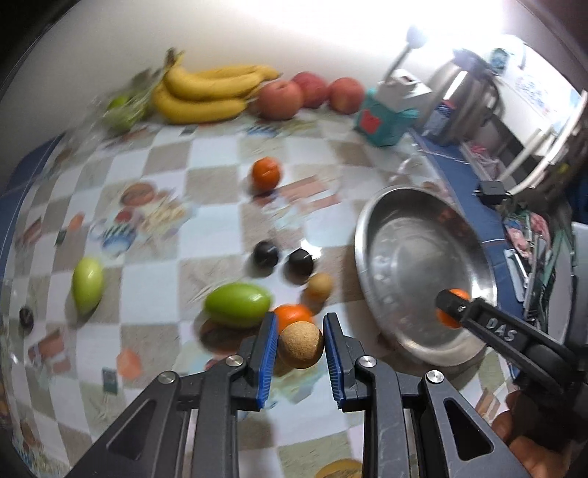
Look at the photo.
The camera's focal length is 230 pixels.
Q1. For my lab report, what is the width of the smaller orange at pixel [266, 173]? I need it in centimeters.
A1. 3.2

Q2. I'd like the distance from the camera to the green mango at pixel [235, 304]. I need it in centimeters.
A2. 16.5

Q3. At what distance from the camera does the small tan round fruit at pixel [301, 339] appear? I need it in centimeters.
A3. 10.7

